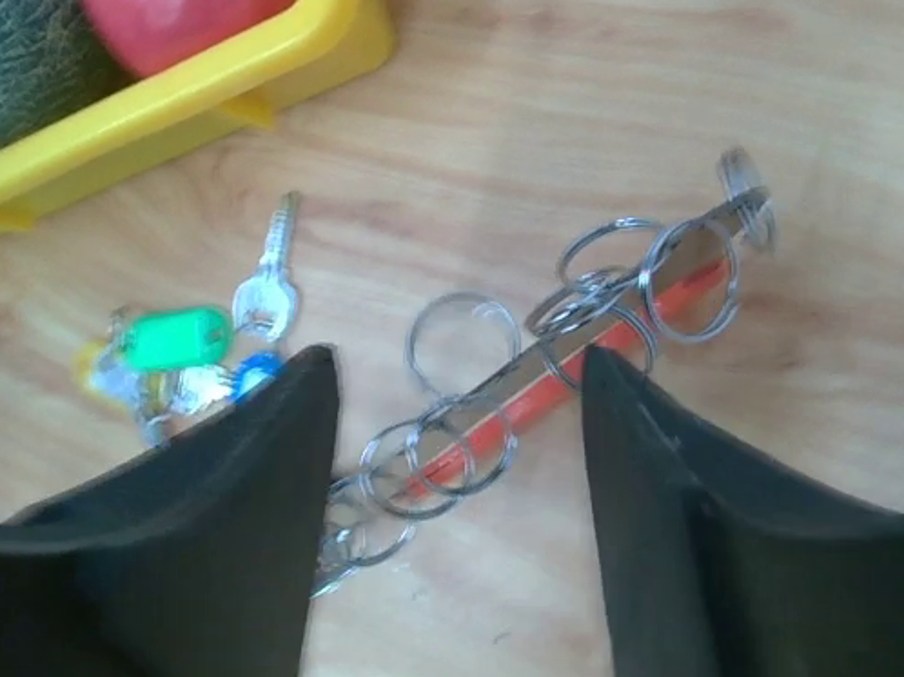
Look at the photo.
Tell me whether the silver key at pixel (267,296) sits left of the fingers. Reply YES or NO. YES
Tell me whether the green key at pixel (176,338) sits left of the fingers. Reply YES or NO. YES
Along the approach vector, what's the offset from the TCP to the green key at pixel (176,338)? Tell me briefly. Approx. 85mm.
